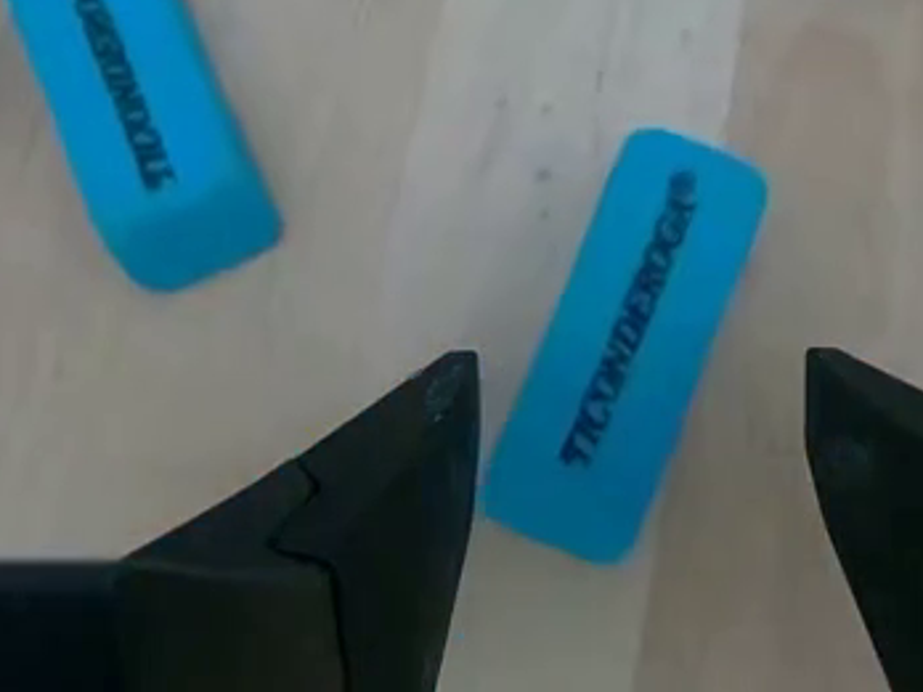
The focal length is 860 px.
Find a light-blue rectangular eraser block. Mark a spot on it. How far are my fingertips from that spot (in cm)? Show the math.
Where the fingertips would meet: pixel (635, 380), depth: about 11.0 cm
Light-blue rectangular eraser block: pixel (587, 444), depth: about 10.8 cm
Forward = object depth - fingertip depth = 10.8 - 11.0 = -0.2 cm
Right of the fingertips: about -0.6 cm
Down from the fingertips: about 0.8 cm
Distance = sqrt(forward^2 + right^2 + down^2) = sqrt((-0.2)^2 + (-0.6)^2 + 0.8^2) = 1.0 cm
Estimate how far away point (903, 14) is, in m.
0.132
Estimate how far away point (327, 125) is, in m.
0.125
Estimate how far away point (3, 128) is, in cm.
12.4
